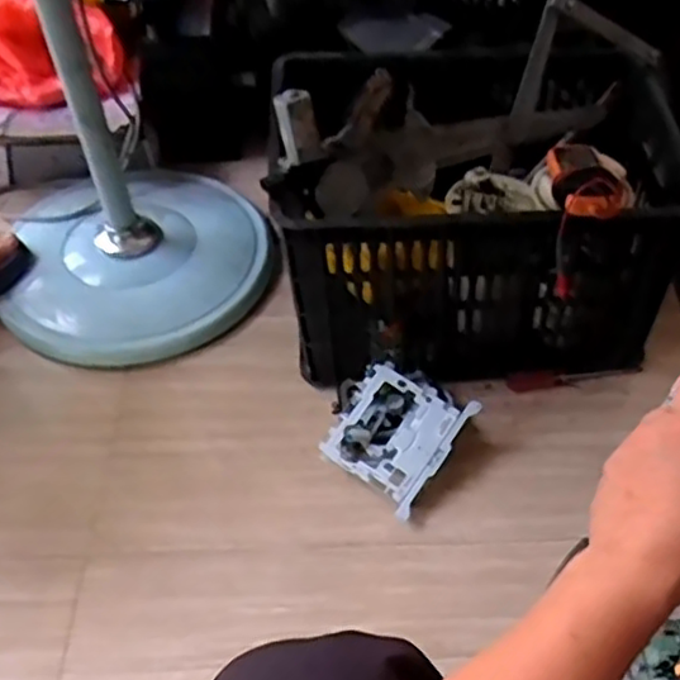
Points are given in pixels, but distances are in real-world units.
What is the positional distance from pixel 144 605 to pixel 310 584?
0.613ft

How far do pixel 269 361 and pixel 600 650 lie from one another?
0.851 m

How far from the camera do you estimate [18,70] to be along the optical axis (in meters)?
1.340

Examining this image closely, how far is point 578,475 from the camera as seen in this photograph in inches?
39.42

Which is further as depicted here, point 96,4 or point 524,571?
point 96,4

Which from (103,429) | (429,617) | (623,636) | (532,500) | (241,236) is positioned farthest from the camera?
(241,236)

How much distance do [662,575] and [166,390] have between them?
2.834 feet

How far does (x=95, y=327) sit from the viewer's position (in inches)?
46.11

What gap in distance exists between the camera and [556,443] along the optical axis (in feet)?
3.375

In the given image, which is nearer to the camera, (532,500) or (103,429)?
(532,500)

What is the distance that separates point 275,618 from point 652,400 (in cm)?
61.1

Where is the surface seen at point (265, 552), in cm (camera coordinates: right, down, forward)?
(-9.0, 25.5, 93.9)

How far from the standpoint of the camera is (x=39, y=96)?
1.318m

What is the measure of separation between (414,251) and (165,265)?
0.456 meters

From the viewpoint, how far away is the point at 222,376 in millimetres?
1122

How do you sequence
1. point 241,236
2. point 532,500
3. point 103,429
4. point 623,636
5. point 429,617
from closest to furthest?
point 623,636 < point 429,617 < point 532,500 < point 103,429 < point 241,236

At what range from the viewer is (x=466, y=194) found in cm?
96.6

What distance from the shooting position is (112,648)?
0.872 m

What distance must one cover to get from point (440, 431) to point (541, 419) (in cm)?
16.5

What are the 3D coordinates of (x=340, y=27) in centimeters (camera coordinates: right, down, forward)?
(0.7, -46.5, 128.5)

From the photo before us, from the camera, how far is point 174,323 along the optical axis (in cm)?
114.6

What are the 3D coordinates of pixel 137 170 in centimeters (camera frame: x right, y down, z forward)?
(-31.2, -25.9, 135.4)

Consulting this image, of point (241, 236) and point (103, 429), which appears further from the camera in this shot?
point (241, 236)
